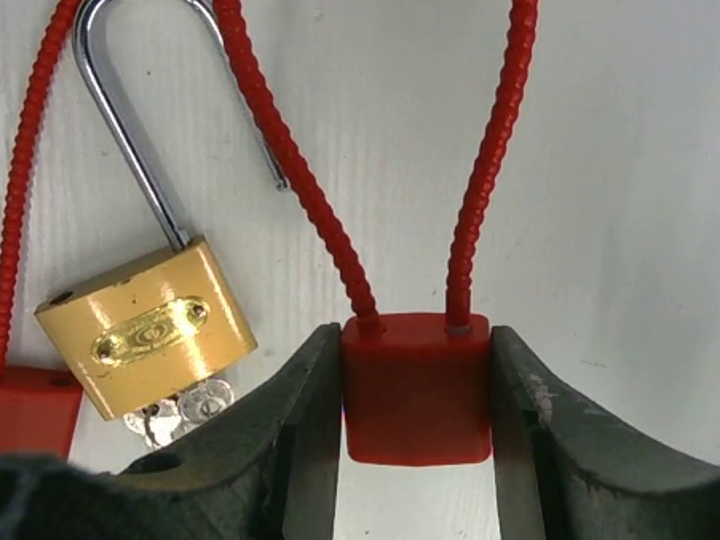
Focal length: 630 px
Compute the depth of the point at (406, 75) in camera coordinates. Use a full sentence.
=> The range from the camera to the point at (406, 75) is 22.3 centimetres.
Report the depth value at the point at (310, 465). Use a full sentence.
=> From where the picture was taken, the point at (310, 465) is about 9.8 centimetres away.
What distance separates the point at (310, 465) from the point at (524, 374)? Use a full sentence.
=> In the real scene, the point at (310, 465) and the point at (524, 374) are separated by 3.9 centimetres, point to point.
